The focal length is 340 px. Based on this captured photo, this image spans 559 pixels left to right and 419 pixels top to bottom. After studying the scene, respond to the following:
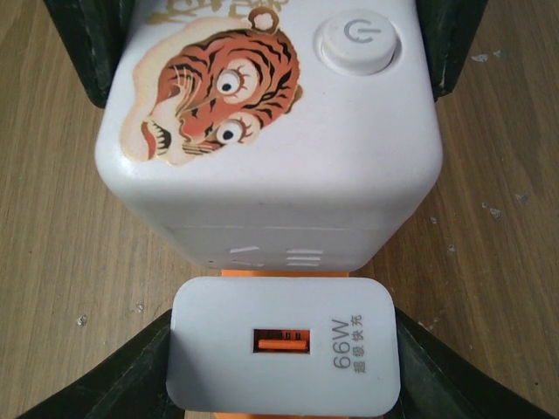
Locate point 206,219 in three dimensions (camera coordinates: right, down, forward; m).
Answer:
(-0.013, 0.002, 0.061)

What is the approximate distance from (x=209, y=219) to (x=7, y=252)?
6.70 inches

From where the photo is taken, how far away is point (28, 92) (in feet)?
0.669

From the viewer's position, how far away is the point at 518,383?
0.139 metres

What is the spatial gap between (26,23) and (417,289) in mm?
286

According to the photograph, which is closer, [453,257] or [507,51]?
[453,257]

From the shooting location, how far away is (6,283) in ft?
0.548

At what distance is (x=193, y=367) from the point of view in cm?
7.3

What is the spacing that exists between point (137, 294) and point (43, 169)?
9.2cm

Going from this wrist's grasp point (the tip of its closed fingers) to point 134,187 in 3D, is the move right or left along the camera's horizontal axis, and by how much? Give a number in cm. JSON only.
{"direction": "left", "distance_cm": 2.3}

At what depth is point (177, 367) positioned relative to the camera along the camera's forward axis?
0.240 feet

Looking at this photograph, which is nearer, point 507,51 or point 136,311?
point 136,311

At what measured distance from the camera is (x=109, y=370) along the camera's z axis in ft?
0.215

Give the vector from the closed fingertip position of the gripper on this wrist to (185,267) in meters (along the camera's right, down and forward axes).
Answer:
(-0.046, -0.006, 0.068)

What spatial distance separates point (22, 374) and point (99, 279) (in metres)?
0.051

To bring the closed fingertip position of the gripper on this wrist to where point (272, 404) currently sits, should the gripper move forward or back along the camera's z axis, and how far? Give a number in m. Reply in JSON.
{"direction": "back", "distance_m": 0.025}

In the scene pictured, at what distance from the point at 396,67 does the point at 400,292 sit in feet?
0.388

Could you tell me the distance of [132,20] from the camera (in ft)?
0.205

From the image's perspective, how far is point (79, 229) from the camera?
0.174 metres

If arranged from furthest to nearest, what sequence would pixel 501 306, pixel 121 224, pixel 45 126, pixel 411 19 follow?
pixel 45 126 → pixel 121 224 → pixel 501 306 → pixel 411 19

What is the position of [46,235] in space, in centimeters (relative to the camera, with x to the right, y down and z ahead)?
(-12.0, 1.3, 17.4)

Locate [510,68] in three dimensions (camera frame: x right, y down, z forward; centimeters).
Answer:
(12.7, -7.9, 18.6)

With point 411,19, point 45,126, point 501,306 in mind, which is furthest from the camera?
point 45,126

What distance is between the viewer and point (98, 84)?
0.200 feet

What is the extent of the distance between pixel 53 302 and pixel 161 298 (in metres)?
0.053

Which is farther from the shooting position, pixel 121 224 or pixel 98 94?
pixel 121 224

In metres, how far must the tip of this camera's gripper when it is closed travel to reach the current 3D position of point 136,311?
0.094
